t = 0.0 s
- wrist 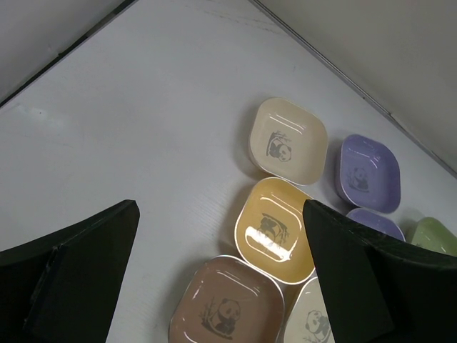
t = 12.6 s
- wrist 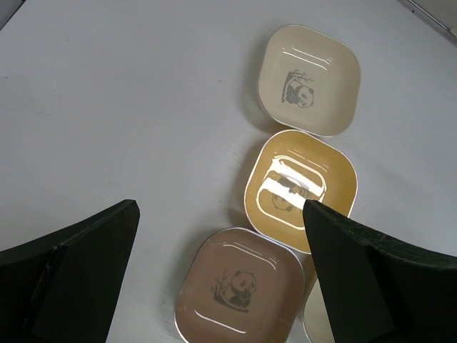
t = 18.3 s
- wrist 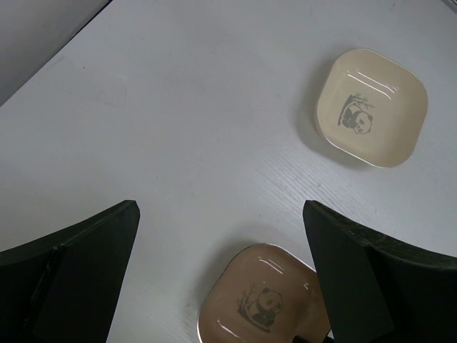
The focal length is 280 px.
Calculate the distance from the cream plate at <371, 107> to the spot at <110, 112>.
The distance is about 13.8 inches.
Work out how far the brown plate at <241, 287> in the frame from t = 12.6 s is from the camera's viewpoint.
14.0 inches, roughly.
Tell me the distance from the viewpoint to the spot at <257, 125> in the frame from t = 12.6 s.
It's roughly 15.1 inches from the lens.
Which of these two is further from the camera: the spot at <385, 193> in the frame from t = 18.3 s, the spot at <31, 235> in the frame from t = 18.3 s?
the spot at <385, 193> in the frame from t = 18.3 s
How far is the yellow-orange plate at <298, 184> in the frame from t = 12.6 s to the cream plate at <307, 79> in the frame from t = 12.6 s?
I'd say 6.0 inches.
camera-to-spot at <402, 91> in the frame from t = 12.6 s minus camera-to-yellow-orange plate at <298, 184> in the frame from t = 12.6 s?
It's 2.3 inches farther away.
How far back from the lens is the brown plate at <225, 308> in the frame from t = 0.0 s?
Roughly 15.3 inches.
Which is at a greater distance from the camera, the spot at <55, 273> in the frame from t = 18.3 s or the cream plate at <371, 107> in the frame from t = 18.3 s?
I think the cream plate at <371, 107> in the frame from t = 18.3 s.
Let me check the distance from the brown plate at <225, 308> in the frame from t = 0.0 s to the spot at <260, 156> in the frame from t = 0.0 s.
Looks like 9.5 inches.
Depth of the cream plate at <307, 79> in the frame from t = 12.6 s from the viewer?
That's 15.9 inches.
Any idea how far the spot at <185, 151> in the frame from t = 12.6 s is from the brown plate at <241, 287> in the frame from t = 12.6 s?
About 7.4 inches.
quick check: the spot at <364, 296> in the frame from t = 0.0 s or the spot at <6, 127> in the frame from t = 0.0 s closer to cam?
The closer one is the spot at <364, 296> in the frame from t = 0.0 s.
